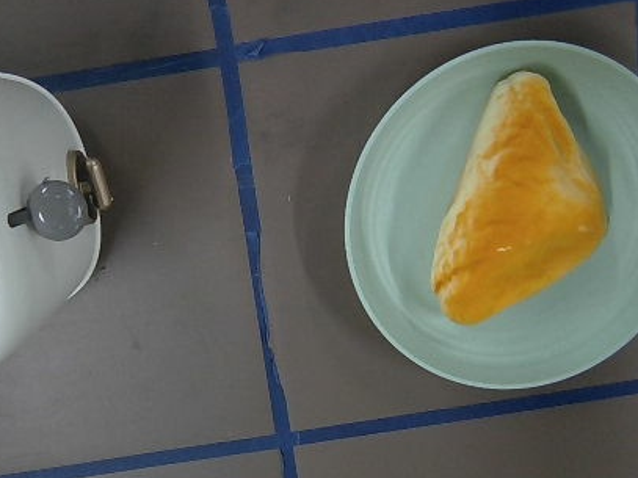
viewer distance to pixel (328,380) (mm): 457
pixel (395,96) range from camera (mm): 427
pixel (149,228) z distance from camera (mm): 428
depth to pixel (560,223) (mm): 397
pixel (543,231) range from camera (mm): 397
